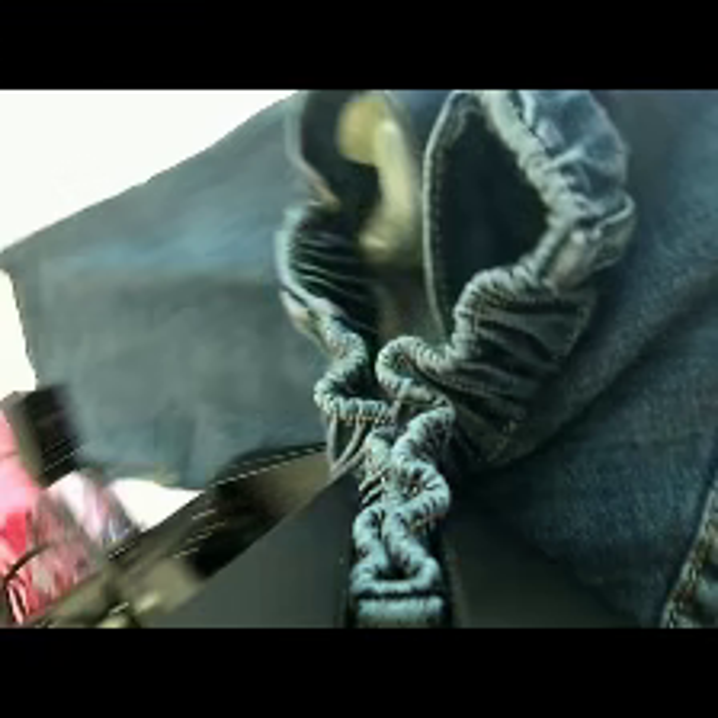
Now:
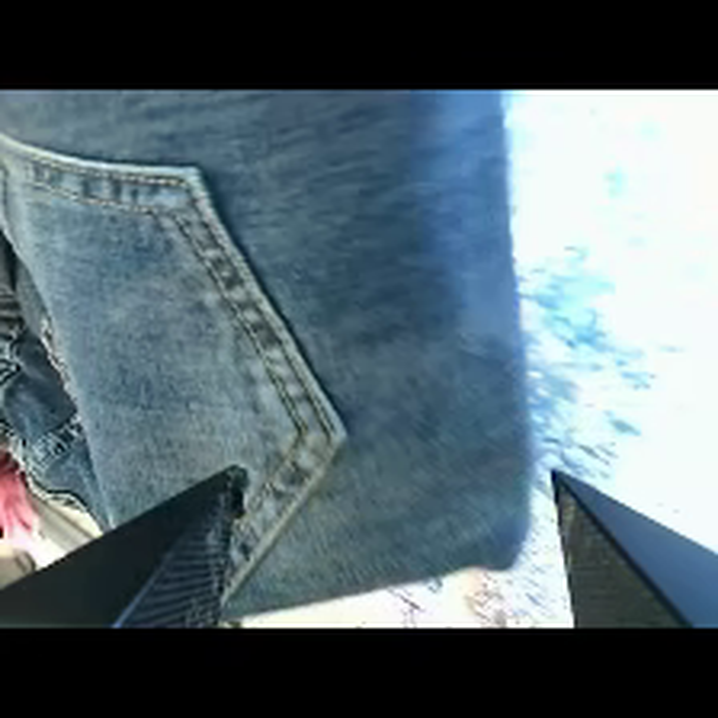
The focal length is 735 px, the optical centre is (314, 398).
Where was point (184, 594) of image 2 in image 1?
on the gripper
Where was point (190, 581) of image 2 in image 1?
on the gripper
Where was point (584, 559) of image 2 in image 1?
on the gripper
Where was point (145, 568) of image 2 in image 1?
on the gripper
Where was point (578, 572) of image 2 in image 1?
on the gripper
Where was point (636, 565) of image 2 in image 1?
on the gripper
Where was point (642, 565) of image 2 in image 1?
on the gripper
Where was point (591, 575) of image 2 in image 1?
on the gripper
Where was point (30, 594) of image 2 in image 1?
on the gripper
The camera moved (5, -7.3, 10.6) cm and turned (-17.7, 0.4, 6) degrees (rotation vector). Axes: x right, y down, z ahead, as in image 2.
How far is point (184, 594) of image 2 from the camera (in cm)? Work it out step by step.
Match in image 1: it moves with the camera, so can't triangulate
Depth ≈ 13.1 cm
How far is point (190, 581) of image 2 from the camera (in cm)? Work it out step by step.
Match in image 1: it moves with the camera, so can't triangulate
Depth ≈ 13.4 cm
